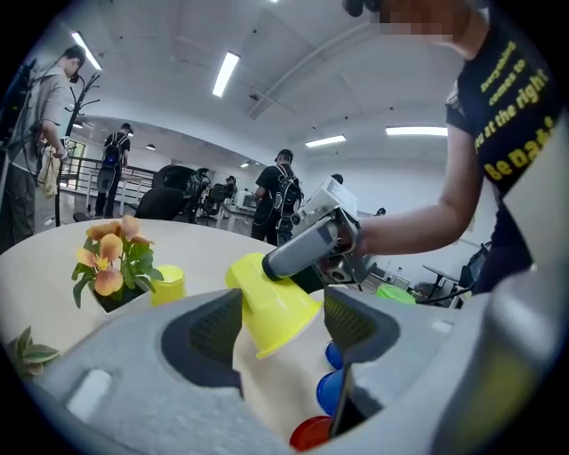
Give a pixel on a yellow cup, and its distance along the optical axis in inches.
x=271, y=303, 3.5 in
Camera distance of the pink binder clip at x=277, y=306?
I don't see a pink binder clip.
